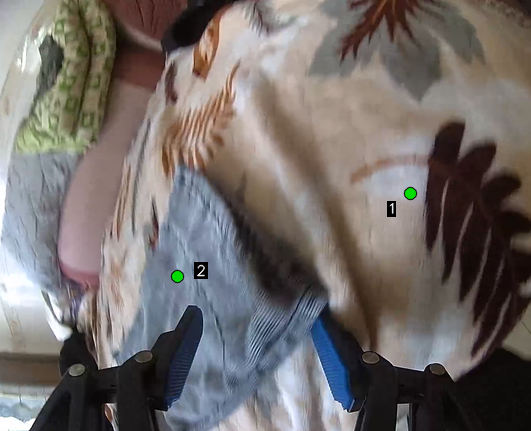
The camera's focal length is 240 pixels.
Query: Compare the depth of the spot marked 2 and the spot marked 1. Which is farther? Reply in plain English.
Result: The spot marked 2 is farther.
